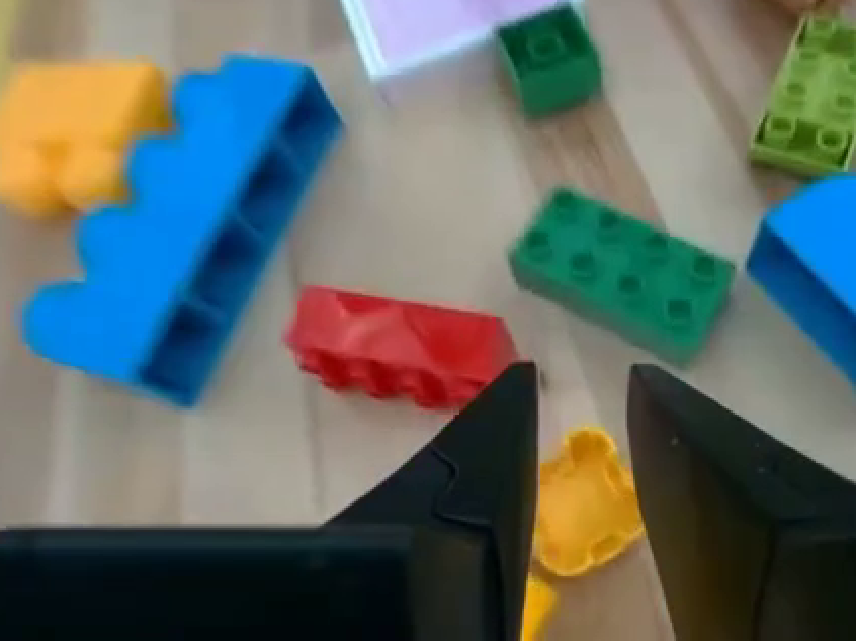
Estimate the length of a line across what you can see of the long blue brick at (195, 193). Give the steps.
Physical span ≈ 12.5 cm
Endpoints: (100, 375), (265, 60)
Span in pixels = √((265 − 100)² + (375 − 60)²) = 356 px
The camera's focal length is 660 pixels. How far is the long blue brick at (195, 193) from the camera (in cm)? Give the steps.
Distance = focal length × physical span ÷ span in pixels = 660 × 12.5 ÷ 356 = 23.2 cm
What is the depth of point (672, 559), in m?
0.083
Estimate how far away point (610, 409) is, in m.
0.202
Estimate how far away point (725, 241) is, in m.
0.223
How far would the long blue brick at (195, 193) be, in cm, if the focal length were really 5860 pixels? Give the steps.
Distance = focal length × physical span ÷ span in pixels = 5860 × 12.5 ÷ 356 = 205.8 cm
